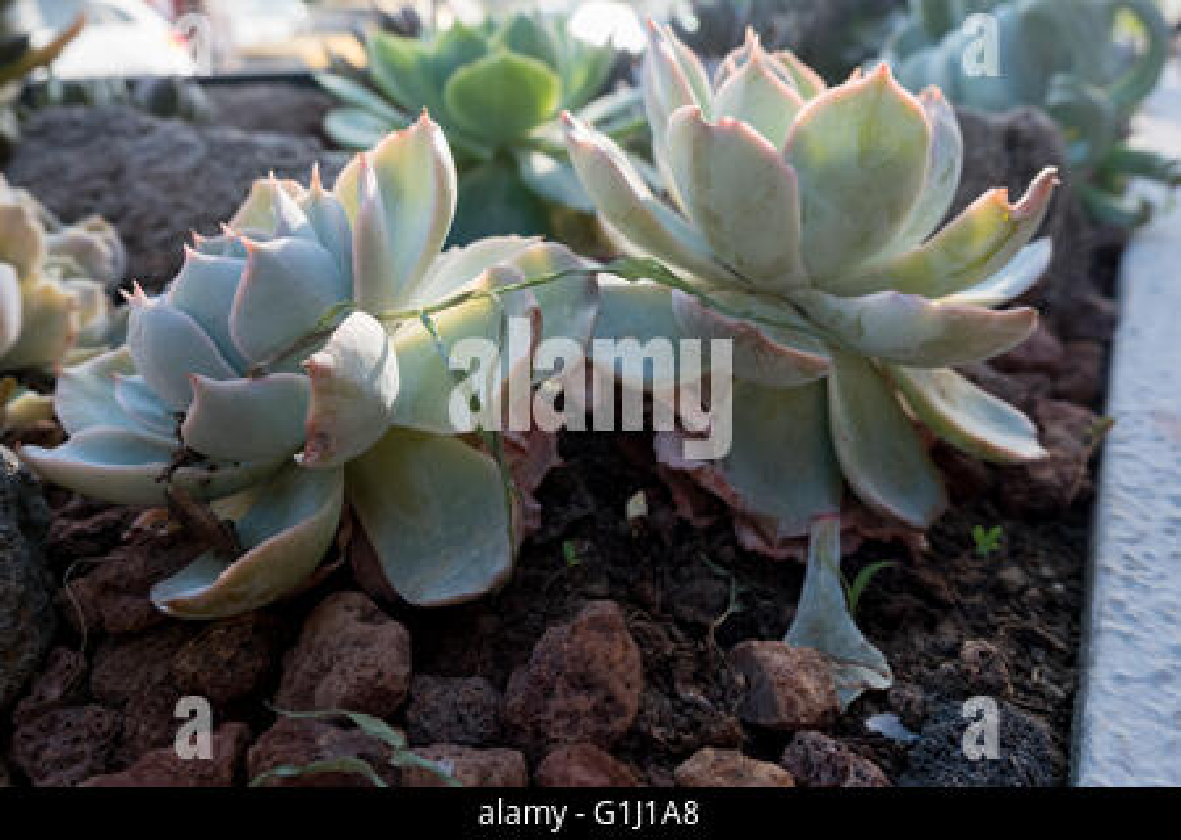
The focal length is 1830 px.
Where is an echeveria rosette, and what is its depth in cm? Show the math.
Location: (820, 295)
Edge pixels: (741, 48), (888, 683)
Span in pixels = sqrt((888 - 741)^2 + (683 - 48)^2) = 652 px
True span: about 16.9 cm
Distance = focal length * true span / span in pixels = 1830 * 16.9 / 652 = 47.4 cm
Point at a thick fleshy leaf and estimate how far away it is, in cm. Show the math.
Location: (132, 468)
Edge pixels: (22, 455), (271, 471)
Span in pixels = sqrt((271 - 22)^2 + (471 - 455)^2) = 250 px
True span: about 6.0 cm
Distance = focal length * true span / span in pixels = 1830 * 6.0 / 250 = 43.9 cm
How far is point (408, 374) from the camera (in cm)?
44.2
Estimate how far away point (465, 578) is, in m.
0.434
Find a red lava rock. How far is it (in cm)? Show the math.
Location: (185, 767)
Edge pixels: (82, 786), (248, 746)
Span in pixels = sqrt((248 - 82)^2 + (786 - 746)^2) = 171 px
True span: about 3.6 cm
Distance = focal length * true span / span in pixels = 1830 * 3.6 / 171 = 38.5 cm
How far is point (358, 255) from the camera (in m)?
0.434
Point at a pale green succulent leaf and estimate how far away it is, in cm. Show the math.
Location: (917, 326)
Edge pixels: (796, 300), (1027, 337)
Span in pixels = sqrt((1027 - 796)^2 + (337 - 300)^2) = 234 px
True span: about 5.9 cm
Distance = focal length * true span / span in pixels = 1830 * 5.9 / 234 = 46.1 cm
